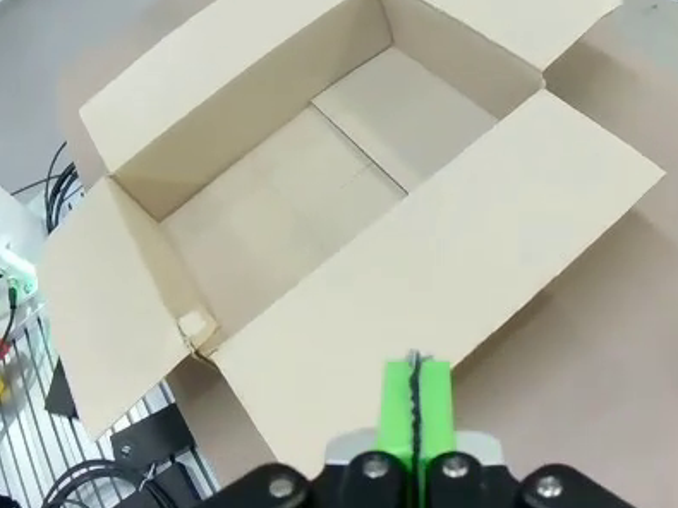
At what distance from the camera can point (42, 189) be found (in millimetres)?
1087

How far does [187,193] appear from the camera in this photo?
2.178 feet

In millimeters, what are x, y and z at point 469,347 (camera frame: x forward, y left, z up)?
(387, -84, -61)

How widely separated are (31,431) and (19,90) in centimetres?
256.7

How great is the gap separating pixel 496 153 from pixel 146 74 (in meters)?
0.411

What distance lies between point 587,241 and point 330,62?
1.246 feet

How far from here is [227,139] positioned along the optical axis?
0.648 meters

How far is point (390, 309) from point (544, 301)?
0.492ft

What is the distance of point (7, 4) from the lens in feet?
11.565

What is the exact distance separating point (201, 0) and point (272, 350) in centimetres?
68.0

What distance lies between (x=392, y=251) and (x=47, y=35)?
10.716ft

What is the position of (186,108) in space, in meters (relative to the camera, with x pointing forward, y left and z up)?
(0.597, 0.157, 0.146)

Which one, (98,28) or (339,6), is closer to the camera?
(339,6)

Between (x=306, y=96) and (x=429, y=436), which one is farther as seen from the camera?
(x=306, y=96)

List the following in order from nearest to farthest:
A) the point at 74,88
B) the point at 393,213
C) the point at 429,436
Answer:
the point at 429,436 → the point at 393,213 → the point at 74,88

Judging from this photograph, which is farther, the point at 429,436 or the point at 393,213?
the point at 393,213

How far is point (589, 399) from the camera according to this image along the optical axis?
434 millimetres

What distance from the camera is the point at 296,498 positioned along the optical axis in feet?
0.322

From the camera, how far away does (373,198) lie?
0.592 metres

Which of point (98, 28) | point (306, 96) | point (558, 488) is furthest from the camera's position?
point (98, 28)

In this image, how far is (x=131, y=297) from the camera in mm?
492

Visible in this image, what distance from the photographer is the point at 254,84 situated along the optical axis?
2.038 feet

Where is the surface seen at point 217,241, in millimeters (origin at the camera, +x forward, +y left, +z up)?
(627, 127, 13)
